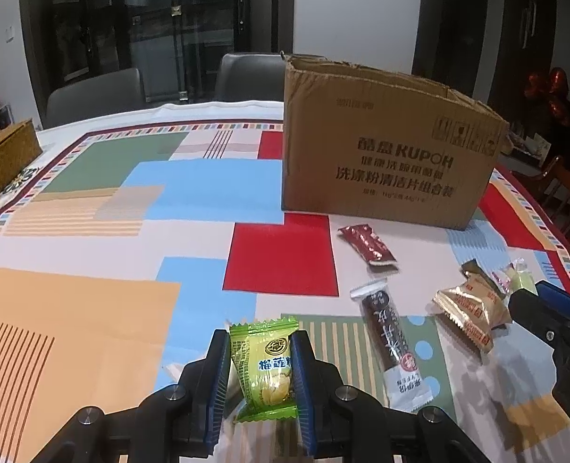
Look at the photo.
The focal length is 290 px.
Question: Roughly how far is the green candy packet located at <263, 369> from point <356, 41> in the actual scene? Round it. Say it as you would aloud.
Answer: One hundred forty-four centimetres.

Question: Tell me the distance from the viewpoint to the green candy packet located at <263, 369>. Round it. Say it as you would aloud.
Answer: Eleven centimetres.

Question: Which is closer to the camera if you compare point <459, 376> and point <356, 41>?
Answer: Point <459, 376>.

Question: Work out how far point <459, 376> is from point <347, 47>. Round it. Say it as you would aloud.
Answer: One hundred thirty-nine centimetres.

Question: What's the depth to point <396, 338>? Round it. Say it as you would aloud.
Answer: Eighteen centimetres.

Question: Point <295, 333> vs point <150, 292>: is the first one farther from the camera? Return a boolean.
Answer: False

